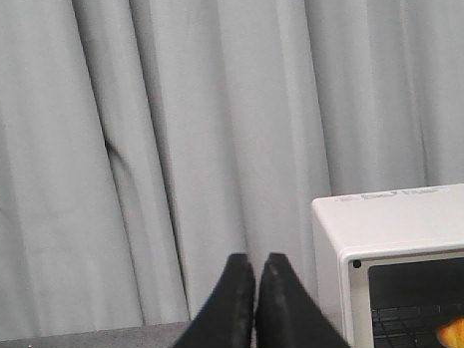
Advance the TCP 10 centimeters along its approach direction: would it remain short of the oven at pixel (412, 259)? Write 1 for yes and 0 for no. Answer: 1
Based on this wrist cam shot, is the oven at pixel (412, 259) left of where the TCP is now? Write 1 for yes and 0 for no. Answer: 0
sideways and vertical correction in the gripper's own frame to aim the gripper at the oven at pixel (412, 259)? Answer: right by 14.7 centimeters / down by 18.1 centimeters
